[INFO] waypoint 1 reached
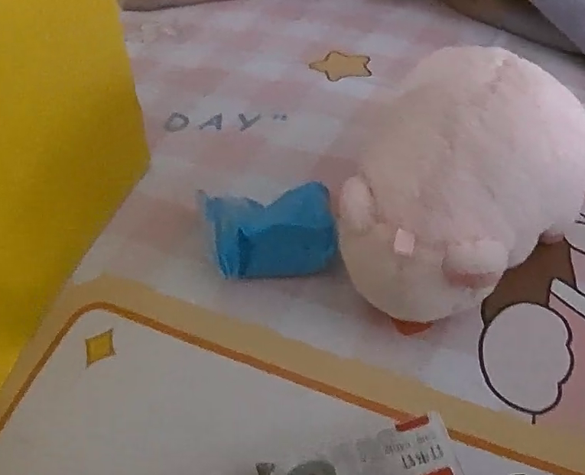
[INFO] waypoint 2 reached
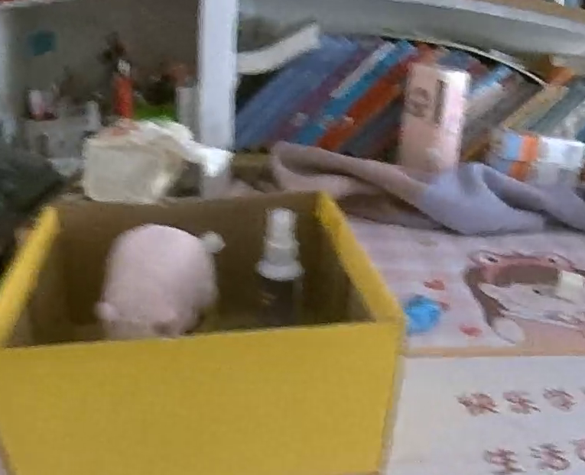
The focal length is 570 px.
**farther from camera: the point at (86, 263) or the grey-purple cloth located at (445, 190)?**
The grey-purple cloth located at (445, 190)

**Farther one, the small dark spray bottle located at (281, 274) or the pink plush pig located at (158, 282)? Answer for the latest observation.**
The small dark spray bottle

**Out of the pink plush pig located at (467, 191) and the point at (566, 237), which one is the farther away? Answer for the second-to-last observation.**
The point at (566, 237)

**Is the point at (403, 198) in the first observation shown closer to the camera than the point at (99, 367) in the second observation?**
Yep

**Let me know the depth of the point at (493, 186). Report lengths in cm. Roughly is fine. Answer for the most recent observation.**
73 centimeters

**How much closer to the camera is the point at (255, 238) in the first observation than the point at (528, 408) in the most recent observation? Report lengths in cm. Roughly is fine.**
21 centimeters

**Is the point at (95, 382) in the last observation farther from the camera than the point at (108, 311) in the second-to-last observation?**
Yep

